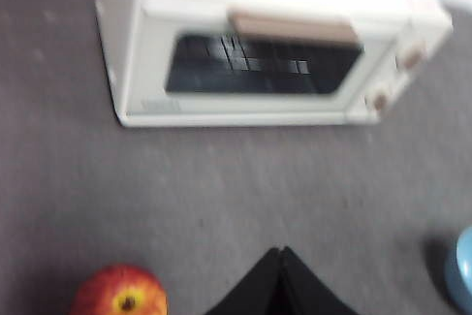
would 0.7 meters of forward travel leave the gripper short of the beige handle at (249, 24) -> No.
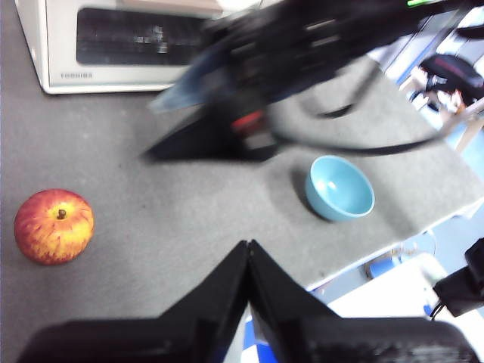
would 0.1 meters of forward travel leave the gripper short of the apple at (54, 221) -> Yes.
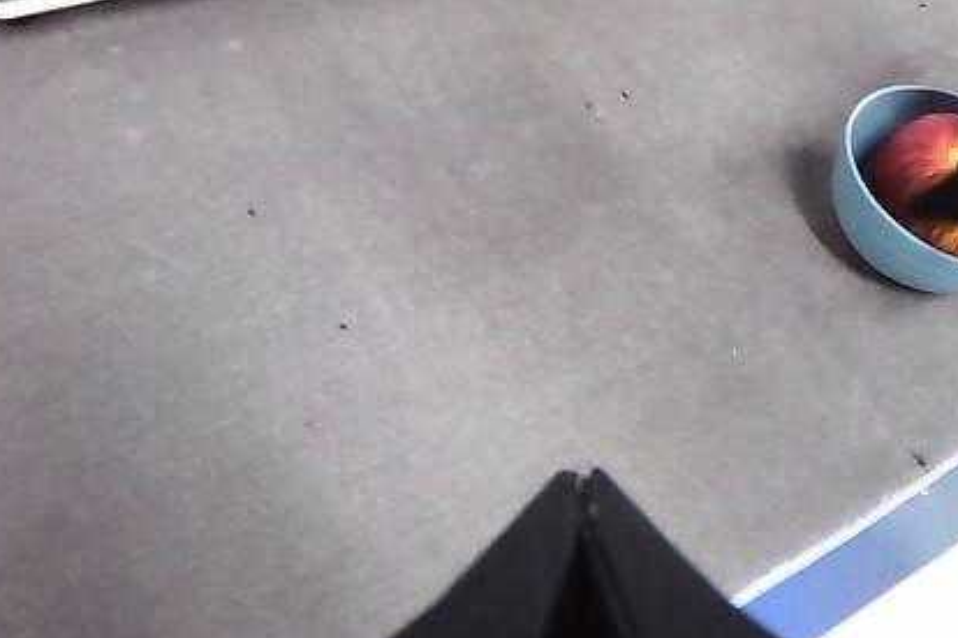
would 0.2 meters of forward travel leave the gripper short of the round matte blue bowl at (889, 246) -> Yes.
